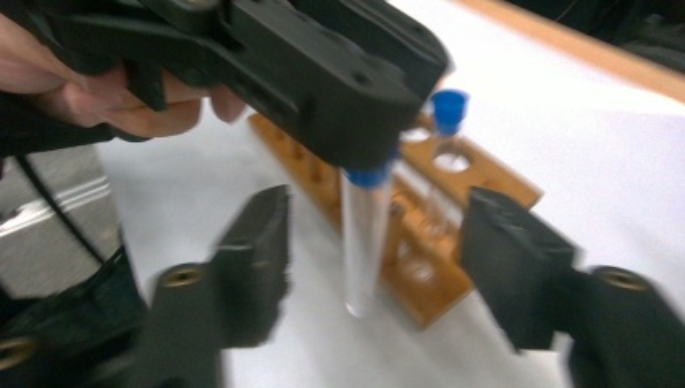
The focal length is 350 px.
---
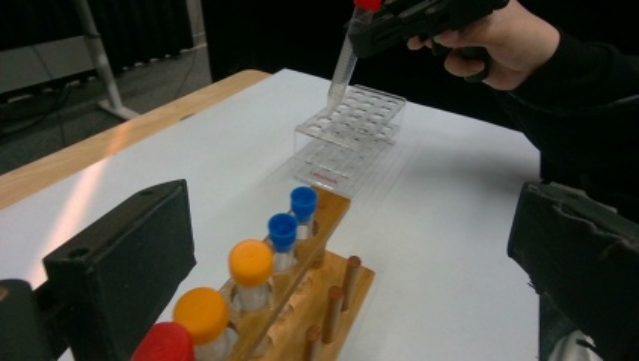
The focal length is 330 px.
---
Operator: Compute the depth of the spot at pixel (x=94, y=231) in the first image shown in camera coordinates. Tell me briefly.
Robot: Its depth is about 1.046 m.
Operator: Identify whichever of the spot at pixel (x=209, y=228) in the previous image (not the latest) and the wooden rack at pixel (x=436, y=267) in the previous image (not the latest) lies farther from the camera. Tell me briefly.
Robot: The spot at pixel (x=209, y=228) in the previous image (not the latest) is the farther one.
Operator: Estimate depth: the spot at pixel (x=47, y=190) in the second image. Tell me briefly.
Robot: Roughly 0.361 m.
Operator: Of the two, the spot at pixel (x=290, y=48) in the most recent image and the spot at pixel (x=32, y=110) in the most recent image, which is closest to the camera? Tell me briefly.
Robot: Closer: the spot at pixel (x=290, y=48) in the most recent image
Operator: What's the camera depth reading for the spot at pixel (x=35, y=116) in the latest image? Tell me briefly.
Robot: Around 1.656 m.
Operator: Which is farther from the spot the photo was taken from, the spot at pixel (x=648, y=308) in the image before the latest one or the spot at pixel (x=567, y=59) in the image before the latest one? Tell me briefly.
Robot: Farther: the spot at pixel (x=567, y=59) in the image before the latest one
